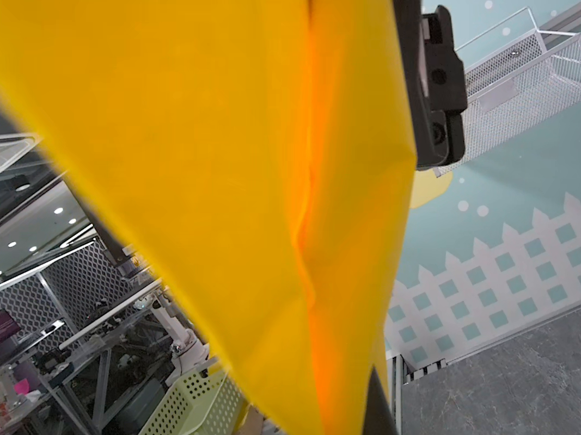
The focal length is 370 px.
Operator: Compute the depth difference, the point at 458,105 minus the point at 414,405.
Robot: about -20.2 inches
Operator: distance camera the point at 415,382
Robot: about 27.3 inches
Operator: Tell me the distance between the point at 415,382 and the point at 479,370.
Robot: about 4.9 inches
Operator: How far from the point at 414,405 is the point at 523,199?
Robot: about 15.8 inches
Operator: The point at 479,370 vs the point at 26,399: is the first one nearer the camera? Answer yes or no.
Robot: yes
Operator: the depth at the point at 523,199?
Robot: about 24.9 inches
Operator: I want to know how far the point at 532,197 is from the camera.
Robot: about 24.7 inches
